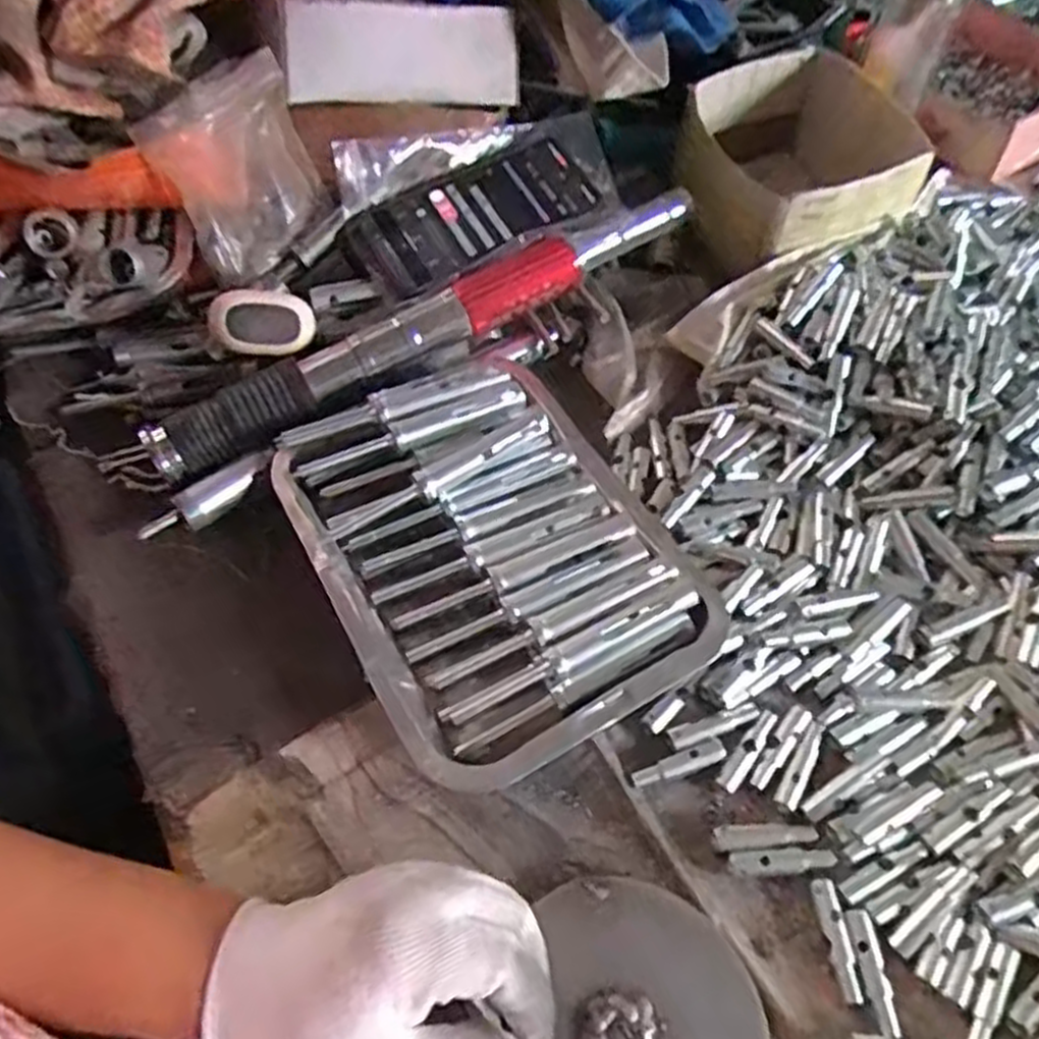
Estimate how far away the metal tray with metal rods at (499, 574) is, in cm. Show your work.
Edge pixels: (381, 389), (589, 739)
Real size across the line of sight ≈ 23.4 cm
Size in pixels = √((589 − 381)² + (739 − 389)²) = 407 px
Focal length ≈ 800 px
Distance = focal length × real size / size in pixels = 800 × 23.4 / 407 = 46.0 cm
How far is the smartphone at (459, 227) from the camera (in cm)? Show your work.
Edge pixels: (359, 268), (578, 165)
Real size across the line of sight ≈ 17.2 cm
Size in pixels = √((578 − 359)² + (268 − 165)²) = 242 px
Distance = focal length × real size / size in pixels = 800 × 17.2 / 242 = 56.9 cm
